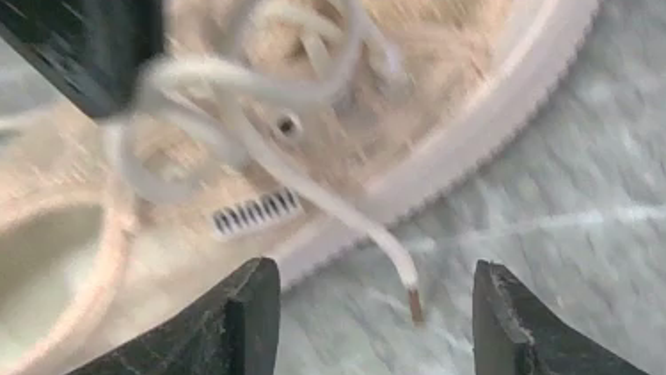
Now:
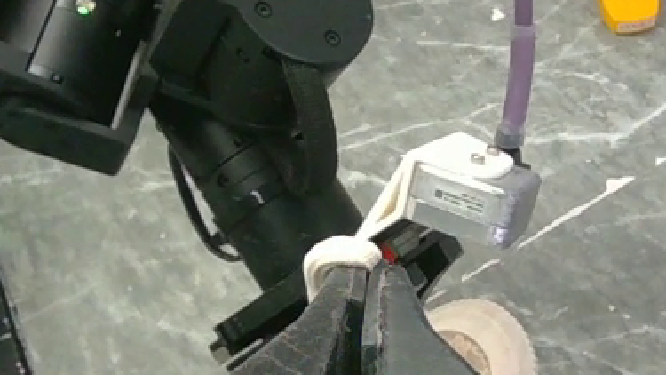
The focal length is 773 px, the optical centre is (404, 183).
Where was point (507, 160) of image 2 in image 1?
moved
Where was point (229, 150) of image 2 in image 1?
moved
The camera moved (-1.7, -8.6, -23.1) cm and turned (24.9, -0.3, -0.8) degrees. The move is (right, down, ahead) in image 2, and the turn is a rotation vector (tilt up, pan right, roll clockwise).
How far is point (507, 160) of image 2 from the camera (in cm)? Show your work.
Same point in image 1: it moved, so can't triangulate
Estimated depth: about 29.6 cm
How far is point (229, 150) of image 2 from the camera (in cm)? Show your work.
Same point in image 1: it moved, so can't triangulate
Estimated depth: about 32.7 cm
